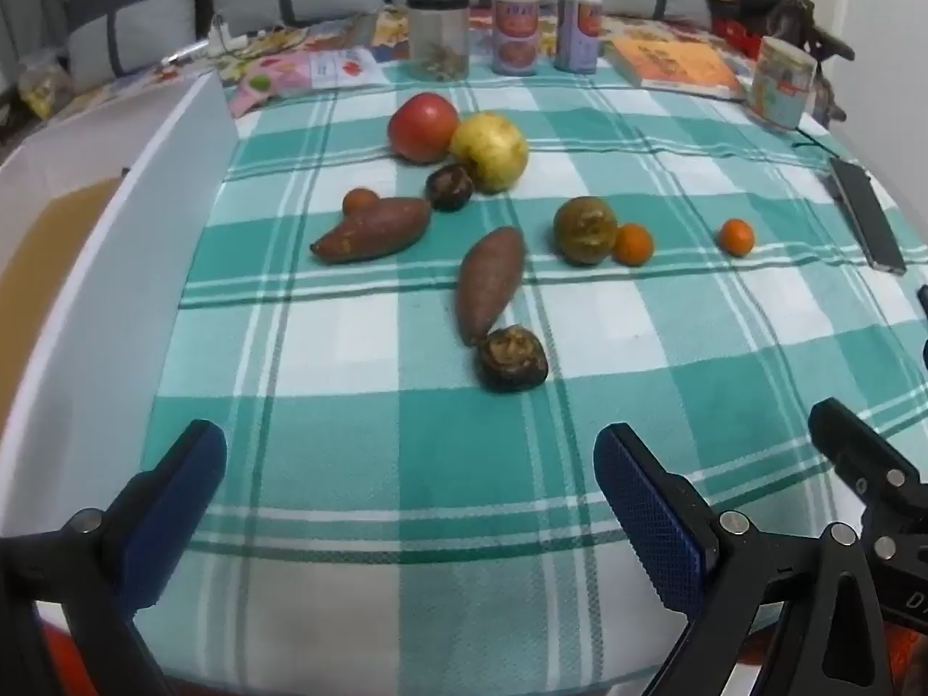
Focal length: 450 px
A gripper sweeps horizontally across the image from the right edge to the left edge. Which does it pass first, the red apple or the brown-green fruit at (585, 221)?

the brown-green fruit

Is the x-value of the sweet potato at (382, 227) larger than that of the brown-green fruit at (585, 221) in the image?

no

